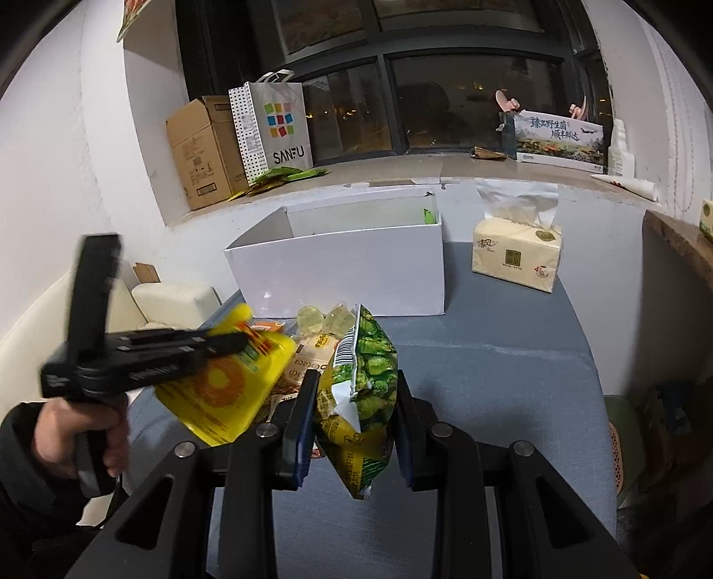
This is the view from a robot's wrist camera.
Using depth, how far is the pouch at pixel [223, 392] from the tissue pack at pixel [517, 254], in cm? About 37.8 centimetres apart.
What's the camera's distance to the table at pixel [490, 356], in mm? The depth is 258 millimetres.
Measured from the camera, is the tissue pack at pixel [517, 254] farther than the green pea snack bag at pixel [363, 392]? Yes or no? yes
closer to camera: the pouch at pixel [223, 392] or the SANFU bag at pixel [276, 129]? That would be the pouch.
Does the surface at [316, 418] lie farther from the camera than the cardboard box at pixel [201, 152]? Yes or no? no
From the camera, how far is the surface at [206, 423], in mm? It's about 173 millimetres away.
